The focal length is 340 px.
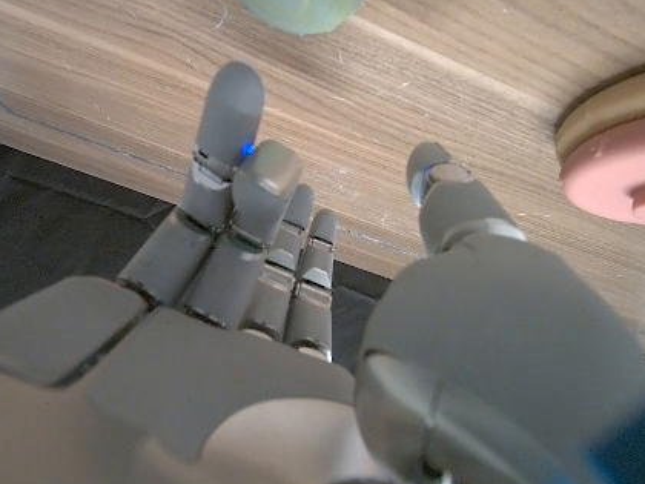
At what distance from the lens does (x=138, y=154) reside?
454 millimetres

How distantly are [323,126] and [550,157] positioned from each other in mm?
151

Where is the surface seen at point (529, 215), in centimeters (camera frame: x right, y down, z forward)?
(17.8, -2.1, 32.1)

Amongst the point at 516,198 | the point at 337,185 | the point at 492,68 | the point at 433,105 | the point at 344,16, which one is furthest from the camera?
the point at 337,185

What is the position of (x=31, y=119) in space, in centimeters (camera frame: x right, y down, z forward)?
(-39.8, -15.5, 43.1)

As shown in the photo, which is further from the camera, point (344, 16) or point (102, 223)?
point (102, 223)

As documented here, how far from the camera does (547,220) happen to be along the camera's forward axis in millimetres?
321

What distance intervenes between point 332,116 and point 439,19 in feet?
0.338

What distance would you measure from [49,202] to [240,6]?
0.702 m

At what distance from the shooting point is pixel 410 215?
0.399 meters

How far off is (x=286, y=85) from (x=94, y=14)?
0.130 m

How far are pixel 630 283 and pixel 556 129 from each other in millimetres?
309

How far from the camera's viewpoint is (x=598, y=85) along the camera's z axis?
17.4 centimetres

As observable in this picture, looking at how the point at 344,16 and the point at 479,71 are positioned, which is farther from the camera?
the point at 479,71

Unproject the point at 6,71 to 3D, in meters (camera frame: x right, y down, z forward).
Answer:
(-0.319, -0.160, 0.317)

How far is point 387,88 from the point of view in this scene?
21.0 centimetres

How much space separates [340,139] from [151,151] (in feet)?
0.925

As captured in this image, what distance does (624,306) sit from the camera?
1.649 feet

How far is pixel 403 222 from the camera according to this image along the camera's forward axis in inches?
16.80

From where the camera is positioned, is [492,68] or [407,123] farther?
[407,123]

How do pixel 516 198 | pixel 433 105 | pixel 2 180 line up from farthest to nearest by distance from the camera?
pixel 2 180
pixel 516 198
pixel 433 105

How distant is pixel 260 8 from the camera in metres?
0.142

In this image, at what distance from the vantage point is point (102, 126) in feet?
1.280
